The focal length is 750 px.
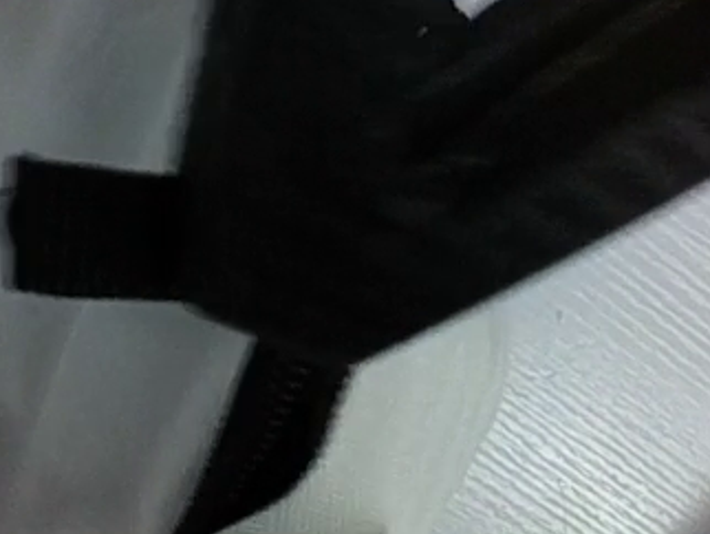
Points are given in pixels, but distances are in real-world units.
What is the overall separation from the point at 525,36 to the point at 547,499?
204mm

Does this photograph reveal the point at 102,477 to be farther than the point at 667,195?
Yes

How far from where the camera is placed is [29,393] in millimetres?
180

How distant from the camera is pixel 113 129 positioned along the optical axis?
0.642 feet

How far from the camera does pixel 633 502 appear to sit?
0.228 meters

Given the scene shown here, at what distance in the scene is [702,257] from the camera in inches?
9.56

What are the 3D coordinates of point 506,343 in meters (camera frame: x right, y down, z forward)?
(0.047, 0.024, 0.232)

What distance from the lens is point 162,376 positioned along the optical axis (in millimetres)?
174

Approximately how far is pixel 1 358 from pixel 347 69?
175 millimetres

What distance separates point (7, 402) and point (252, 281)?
15.9 cm

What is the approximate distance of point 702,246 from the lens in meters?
0.243

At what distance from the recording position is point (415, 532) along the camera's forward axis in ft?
0.695

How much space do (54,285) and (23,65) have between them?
17.4 cm

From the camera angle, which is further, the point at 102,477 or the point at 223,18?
the point at 102,477

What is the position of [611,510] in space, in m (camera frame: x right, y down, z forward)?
(0.084, 0.079, 0.227)

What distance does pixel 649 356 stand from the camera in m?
0.236

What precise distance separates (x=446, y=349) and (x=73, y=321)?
106 mm

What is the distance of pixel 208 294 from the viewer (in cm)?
4.9

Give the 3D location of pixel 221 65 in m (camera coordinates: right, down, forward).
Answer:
(-0.007, -0.011, 0.039)

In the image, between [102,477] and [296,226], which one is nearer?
[296,226]
